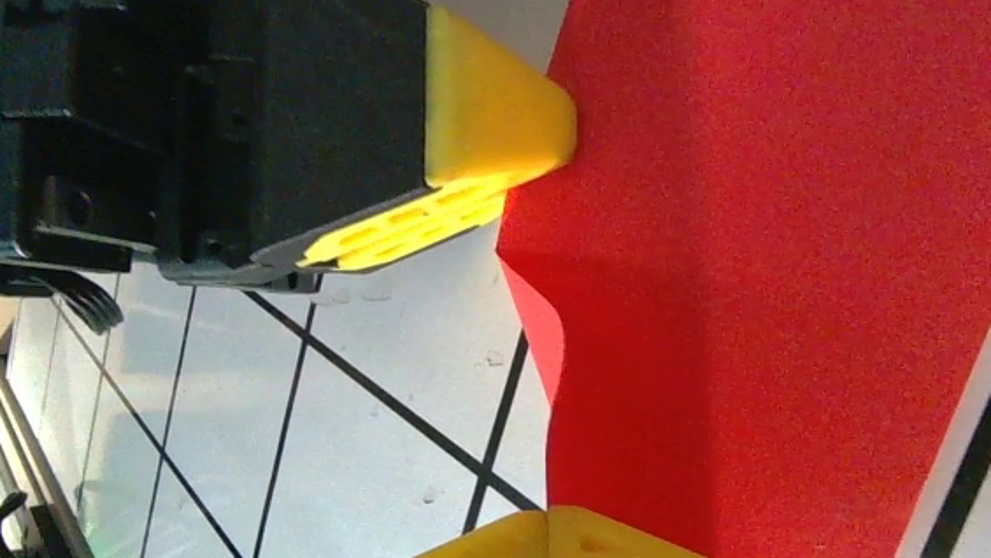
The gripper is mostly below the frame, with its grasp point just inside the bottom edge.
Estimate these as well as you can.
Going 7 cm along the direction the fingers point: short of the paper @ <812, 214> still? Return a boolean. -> False
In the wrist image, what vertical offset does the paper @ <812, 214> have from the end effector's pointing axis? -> 2.9 cm up
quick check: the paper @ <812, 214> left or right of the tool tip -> Right
